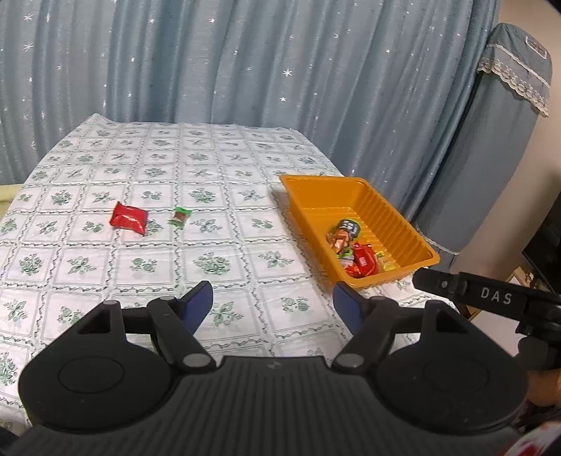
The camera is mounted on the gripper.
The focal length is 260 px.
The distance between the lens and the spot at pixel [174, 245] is 0.386 m.
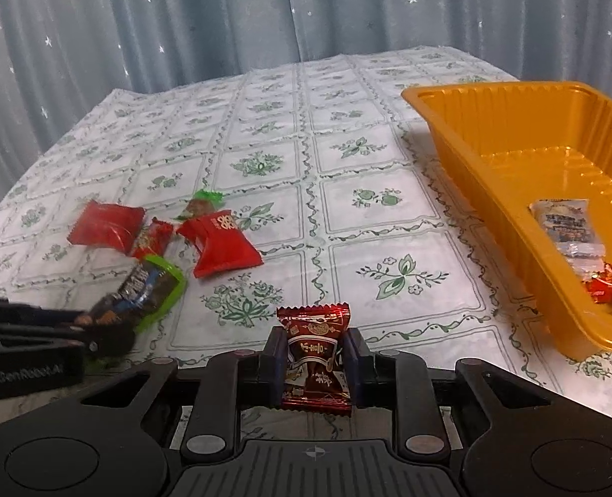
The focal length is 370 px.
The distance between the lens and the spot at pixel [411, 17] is 0.661 m.
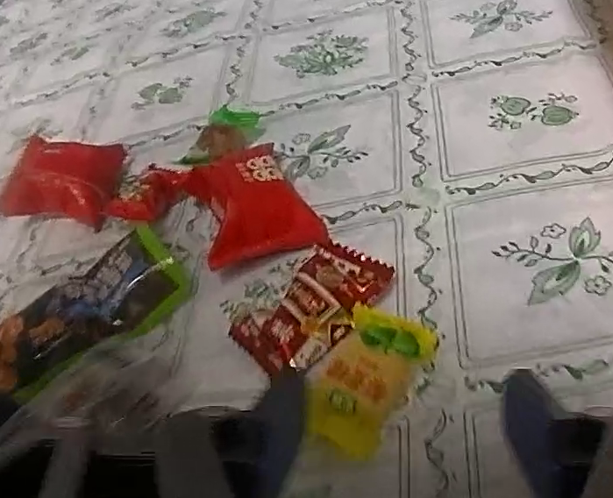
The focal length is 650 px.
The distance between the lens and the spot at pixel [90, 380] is 0.239 m.
